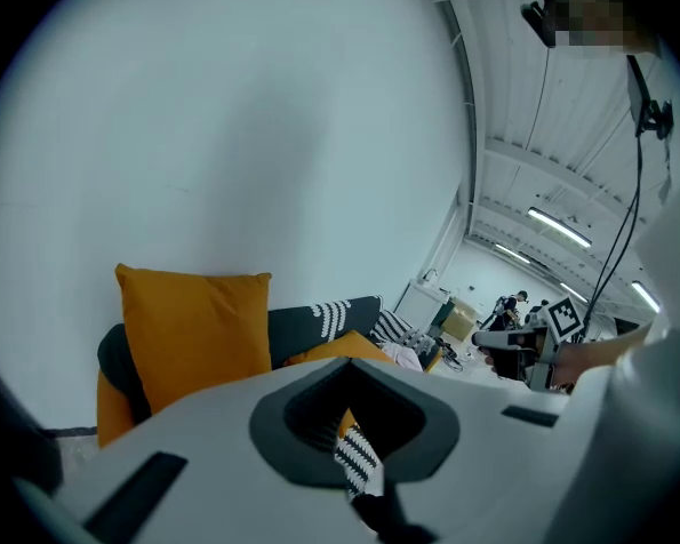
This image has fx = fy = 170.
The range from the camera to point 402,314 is 2101 millimeters.
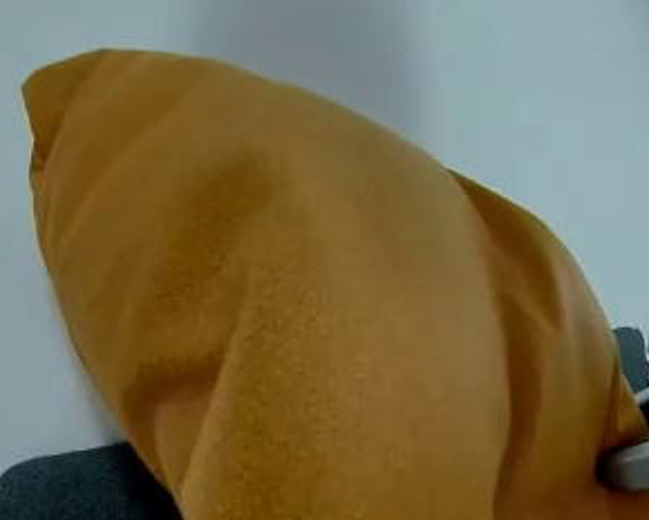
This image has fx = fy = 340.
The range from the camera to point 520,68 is 415 millimeters.
